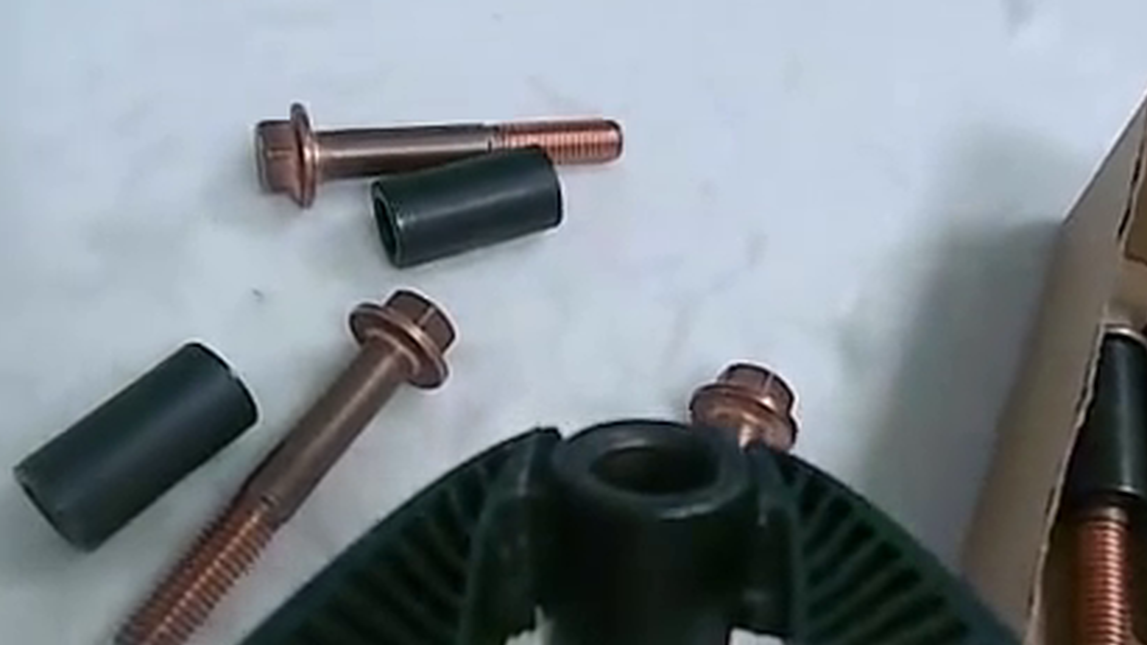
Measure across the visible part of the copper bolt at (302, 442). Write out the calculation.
Actual size ≈ 7.5 cm
Opposite edges: (117, 632), (435, 307)
Size in the image = √((435 − 117)² + (632 − 307)²) = 455 px
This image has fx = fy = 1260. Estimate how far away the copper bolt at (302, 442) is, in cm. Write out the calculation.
Depth = focal length × actual size ÷ size in the image = 1260 × 7.5 ÷ 455 = 20.8 cm
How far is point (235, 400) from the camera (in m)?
0.219
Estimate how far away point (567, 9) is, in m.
0.325
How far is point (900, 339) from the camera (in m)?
0.277
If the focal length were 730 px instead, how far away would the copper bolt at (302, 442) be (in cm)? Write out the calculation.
Depth = focal length × actual size ÷ size in the image = 730 × 7.5 ÷ 455 = 12.0 cm
